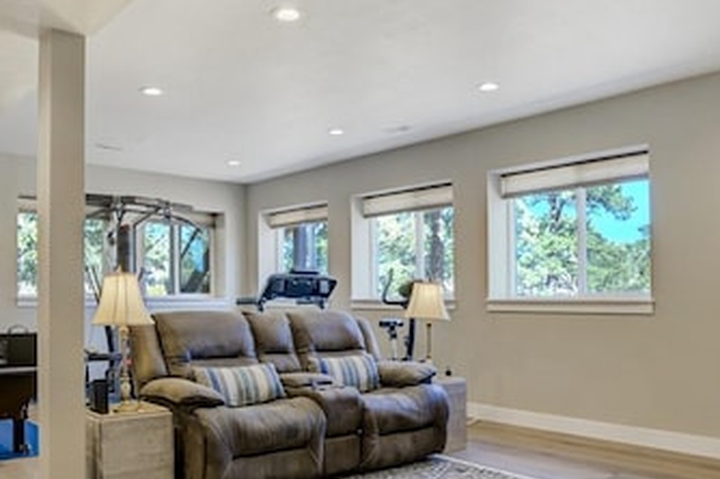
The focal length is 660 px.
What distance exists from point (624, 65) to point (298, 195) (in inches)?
157

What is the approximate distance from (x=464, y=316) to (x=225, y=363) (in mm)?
2796

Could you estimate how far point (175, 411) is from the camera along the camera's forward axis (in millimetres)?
3318

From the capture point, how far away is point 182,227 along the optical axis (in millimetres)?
8150

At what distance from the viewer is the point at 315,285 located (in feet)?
19.9

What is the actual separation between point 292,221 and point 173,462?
5.08 m

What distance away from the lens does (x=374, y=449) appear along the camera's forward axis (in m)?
3.90

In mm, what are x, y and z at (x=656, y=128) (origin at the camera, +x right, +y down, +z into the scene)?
(2035, -743, 5138)

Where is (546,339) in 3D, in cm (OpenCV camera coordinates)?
(147, 83, 554)

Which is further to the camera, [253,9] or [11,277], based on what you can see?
[11,277]

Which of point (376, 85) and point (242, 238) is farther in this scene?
point (242, 238)

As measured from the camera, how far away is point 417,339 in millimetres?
6378

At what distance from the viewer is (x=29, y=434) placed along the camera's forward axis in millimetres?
4796

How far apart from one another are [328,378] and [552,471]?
1.48 m

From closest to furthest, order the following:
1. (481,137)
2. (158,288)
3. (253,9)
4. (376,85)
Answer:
(253,9) < (376,85) < (481,137) < (158,288)

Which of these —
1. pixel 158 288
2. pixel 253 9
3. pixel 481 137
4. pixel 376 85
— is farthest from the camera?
pixel 158 288

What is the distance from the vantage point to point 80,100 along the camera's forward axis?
10.1 ft

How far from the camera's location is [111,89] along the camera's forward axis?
464 centimetres

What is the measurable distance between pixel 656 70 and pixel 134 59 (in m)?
3.38

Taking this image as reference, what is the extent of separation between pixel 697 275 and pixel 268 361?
9.75ft

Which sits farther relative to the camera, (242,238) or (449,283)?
(242,238)

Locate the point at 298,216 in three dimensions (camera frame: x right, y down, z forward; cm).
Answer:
(-77, -25, 800)

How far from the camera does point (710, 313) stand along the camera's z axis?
4791mm
